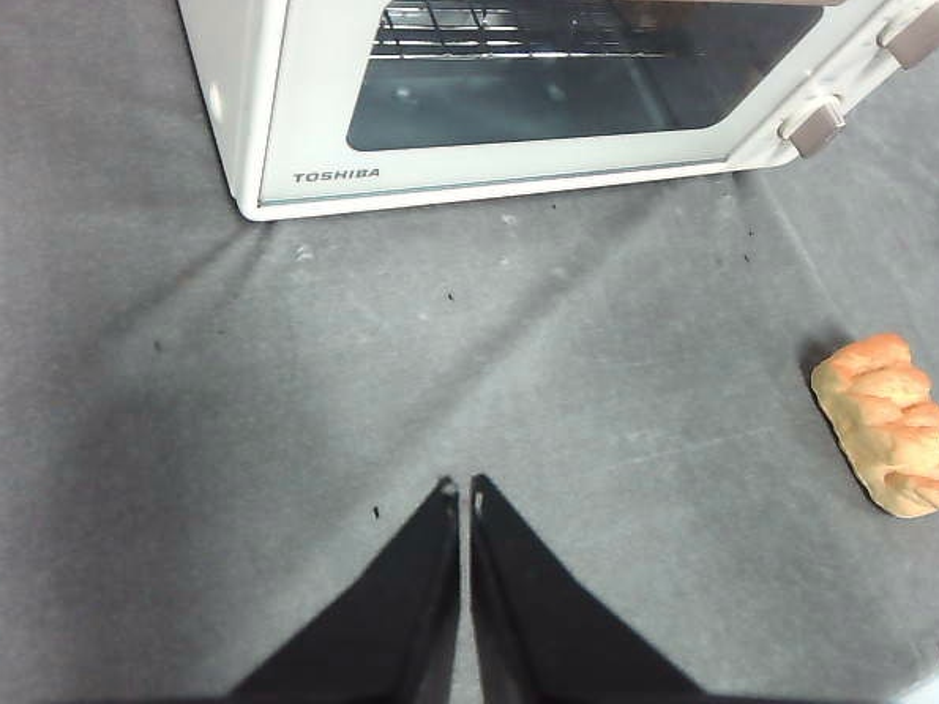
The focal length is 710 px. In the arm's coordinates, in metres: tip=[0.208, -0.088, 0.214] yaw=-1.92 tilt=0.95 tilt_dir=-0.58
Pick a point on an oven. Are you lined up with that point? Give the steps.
Oven: at (549, 74)
Going straight down, the gripper lands at: (324, 636)
Offset right in the picture ~ 0.104 m
Offset up in the picture ~ 0.328 m
Picture right, in the arm's axes = (cos(yaw), sin(yaw)) = (cos(-1.92), sin(-1.92)) = (-0.342, -0.940)
Picture up, in the arm's axes = (-sin(yaw), cos(yaw)) = (0.940, -0.342)
Move = offset right * picture right + offset up * picture up = 0.104 * (-0.342, -0.940) + 0.328 * (0.940, -0.342) = (0.273, -0.210) m
Target = tip + move = (0.208, -0.088) + (0.273, -0.210) = (0.481, -0.298) m
Distance to move = sqrt(0.273**2 + (-0.210)**2) = 0.344 m
Lined up (within 0.02 m)? 0.344 >= 0.02, so no
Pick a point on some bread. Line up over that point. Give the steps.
Bread: at (895, 425)
Going straight down, the gripper lands at: (324, 636)
Offset right in the picture ~ 0.299 m
Offset up in the picture ~ 0.115 m
Picture right, in the arm's axes = (cos(yaw), sin(yaw)) = (cos(-1.92), sin(-1.92)) = (-0.342, -0.940)
Picture up, in the arm's axes = (-sin(yaw), cos(yaw)) = (0.940, -0.342)
Move = offset right * picture right + offset up * picture up = 0.299 * (-0.342, -0.940) + 0.115 * (0.940, -0.342) = (0.006, -0.320) m
Target = tip + move = (0.208, -0.088) + (0.006, -0.320) = (0.214, -0.408) m
Distance to move = sqrt(0.006**2 + (-0.320)**2) = 0.320 m
Lined up already (within 0.02 m)? 0.320 >= 0.02, so no
